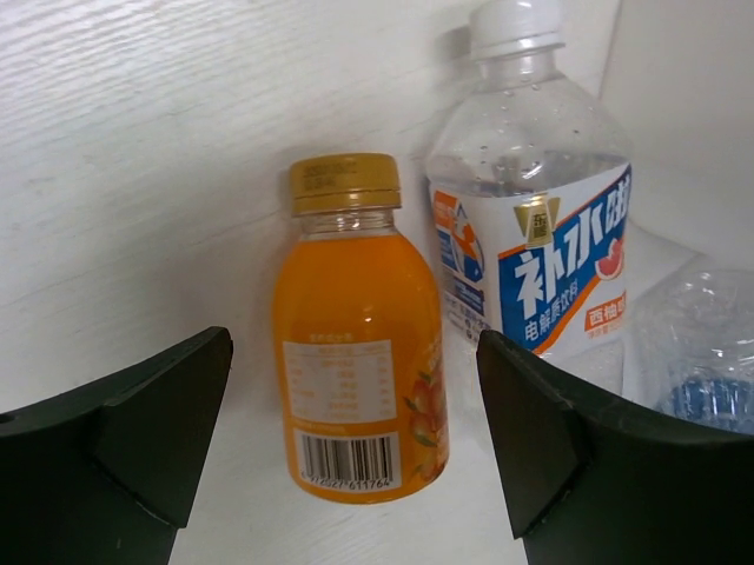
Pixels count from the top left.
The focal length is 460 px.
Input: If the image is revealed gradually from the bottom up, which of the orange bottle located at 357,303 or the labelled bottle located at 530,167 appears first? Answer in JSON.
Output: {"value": "the orange bottle"}
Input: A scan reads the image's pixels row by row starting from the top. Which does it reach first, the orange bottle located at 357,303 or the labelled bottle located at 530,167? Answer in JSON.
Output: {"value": "the labelled bottle"}
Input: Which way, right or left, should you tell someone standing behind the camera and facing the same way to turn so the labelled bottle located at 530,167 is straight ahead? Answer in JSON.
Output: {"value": "right"}
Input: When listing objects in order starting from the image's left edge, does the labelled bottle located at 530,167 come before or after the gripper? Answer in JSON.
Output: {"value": "after"}
